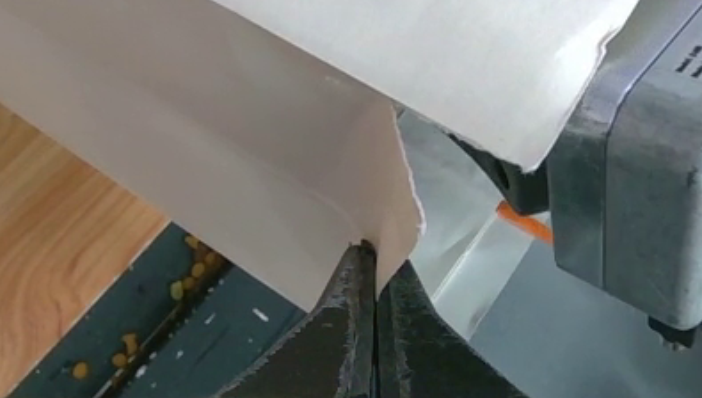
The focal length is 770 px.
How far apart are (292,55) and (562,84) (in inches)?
1.54

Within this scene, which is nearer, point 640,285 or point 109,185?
point 640,285

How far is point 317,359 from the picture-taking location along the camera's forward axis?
9.1 centimetres

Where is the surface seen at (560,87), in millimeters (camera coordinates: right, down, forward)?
(28, -15, 101)

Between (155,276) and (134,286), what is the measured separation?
11 millimetres

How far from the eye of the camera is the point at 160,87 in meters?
0.15

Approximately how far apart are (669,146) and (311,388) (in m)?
0.05

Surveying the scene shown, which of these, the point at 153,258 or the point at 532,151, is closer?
the point at 532,151

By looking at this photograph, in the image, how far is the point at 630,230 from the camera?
11.0 cm

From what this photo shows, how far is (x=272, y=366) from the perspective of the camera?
0.09 m

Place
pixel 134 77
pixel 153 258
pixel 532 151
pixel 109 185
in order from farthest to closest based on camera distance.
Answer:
pixel 153 258 > pixel 109 185 > pixel 134 77 > pixel 532 151

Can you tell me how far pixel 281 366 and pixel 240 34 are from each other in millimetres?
53

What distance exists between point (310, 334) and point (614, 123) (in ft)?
0.16

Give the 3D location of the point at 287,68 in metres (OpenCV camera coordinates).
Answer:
(-0.010, -0.020, 0.116)

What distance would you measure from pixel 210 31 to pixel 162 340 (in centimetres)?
25.1

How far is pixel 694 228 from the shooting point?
99 millimetres

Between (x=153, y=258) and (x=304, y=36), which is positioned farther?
(x=153, y=258)

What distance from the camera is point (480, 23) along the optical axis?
0.341 feet

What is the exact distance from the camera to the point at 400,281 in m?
0.12

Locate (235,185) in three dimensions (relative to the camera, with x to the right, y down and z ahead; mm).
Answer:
(-24, -3, 160)

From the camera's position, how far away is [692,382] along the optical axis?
1.797 feet

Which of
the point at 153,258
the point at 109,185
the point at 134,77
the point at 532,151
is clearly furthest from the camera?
the point at 153,258

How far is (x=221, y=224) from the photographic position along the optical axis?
0.18 m
